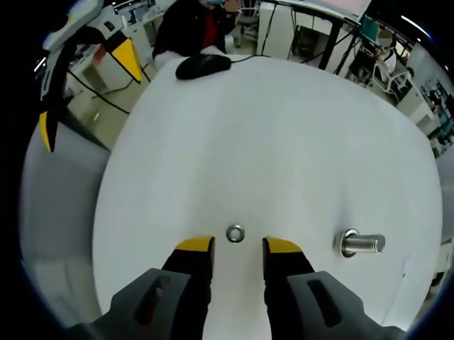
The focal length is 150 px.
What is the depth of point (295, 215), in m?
0.15
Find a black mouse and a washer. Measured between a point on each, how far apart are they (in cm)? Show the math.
Black mouse: pixel (201, 66), depth ≈ 21.6 cm
Washer: pixel (235, 232), depth ≈ 14.6 cm
Offset in the image plane ≈ 26.0 cm
Depth offset = 21.6 - 14.6 = 7.0 cm
Distance = √(offset in the image plane² + depth offset²) = √(26.0² + 7.0²) = 26.9 cm
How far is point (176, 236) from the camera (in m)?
0.14
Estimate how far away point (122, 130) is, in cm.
20.1
